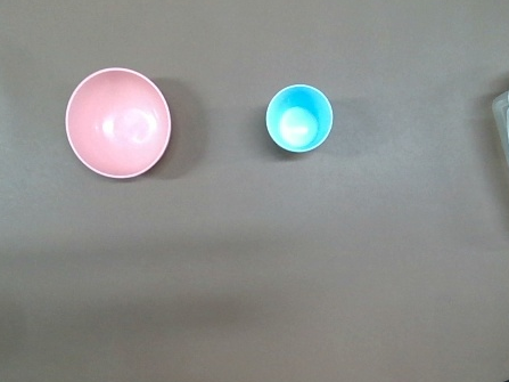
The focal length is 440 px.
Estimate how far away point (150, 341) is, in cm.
63.7
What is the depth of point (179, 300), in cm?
62.6
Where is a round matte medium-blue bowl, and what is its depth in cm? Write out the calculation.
Position in the image: (301, 111)
Edge pixels: (299, 84), (299, 152)
Size in the image = 152 − 84 = 68 px
Actual size ≈ 8.5 cm
Distance from the camera = focal length × actual size / size in the image = 440 × 8.5 / 68 = 55.0 cm
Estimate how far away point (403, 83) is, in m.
0.569
